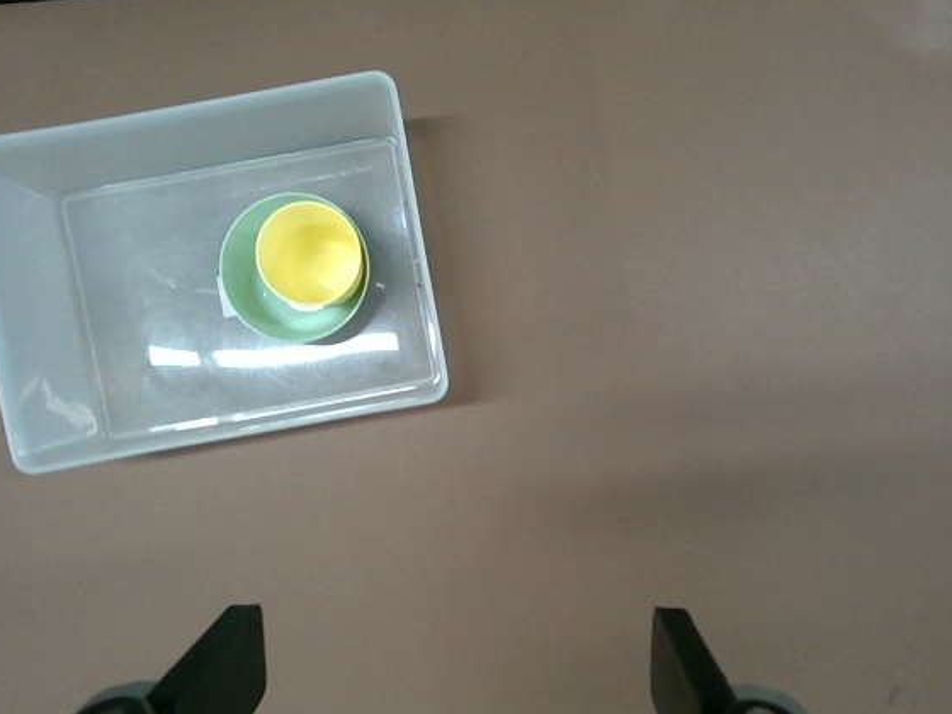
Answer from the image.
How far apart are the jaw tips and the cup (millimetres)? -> 432
